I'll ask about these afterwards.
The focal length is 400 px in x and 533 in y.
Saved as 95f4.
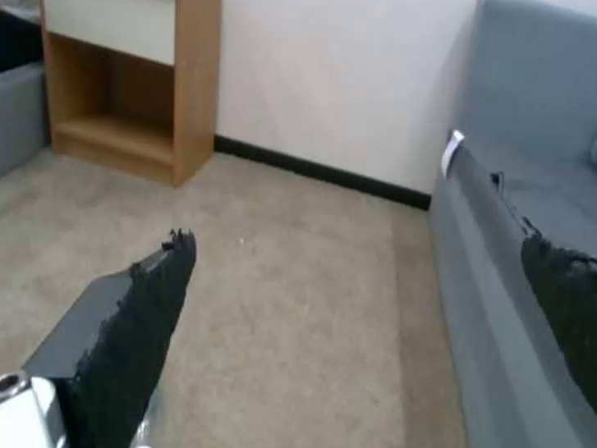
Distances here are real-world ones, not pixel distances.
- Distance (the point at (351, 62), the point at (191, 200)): 63 centimeters
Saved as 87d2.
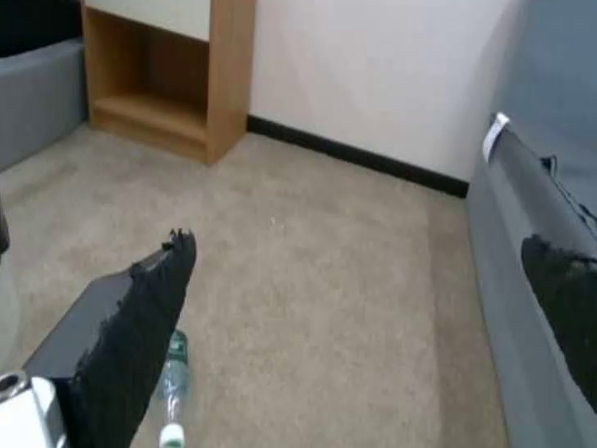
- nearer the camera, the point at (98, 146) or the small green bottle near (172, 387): The small green bottle near (172, 387)
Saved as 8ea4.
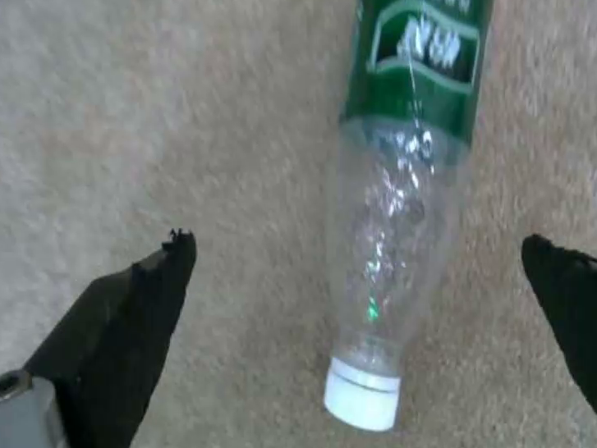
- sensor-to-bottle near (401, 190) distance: 15 centimeters
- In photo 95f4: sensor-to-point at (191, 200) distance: 122 centimeters
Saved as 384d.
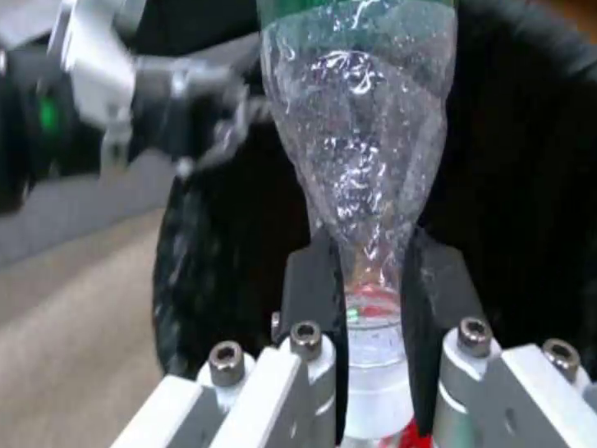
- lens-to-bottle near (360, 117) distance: 11 centimeters
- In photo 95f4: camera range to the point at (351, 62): 137 centimeters
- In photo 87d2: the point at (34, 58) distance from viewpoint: 110 centimeters
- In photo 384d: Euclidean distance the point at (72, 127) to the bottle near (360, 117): 17 centimeters
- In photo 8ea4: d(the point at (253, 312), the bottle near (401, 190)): 9 centimeters
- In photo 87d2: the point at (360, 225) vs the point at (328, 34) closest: The point at (360, 225)
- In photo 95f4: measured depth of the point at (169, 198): 120 centimeters
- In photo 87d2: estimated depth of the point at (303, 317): 80 centimeters
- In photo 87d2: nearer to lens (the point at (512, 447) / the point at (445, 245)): The point at (512, 447)
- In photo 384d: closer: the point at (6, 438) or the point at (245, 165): The point at (245, 165)
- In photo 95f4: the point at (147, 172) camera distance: 126 centimeters
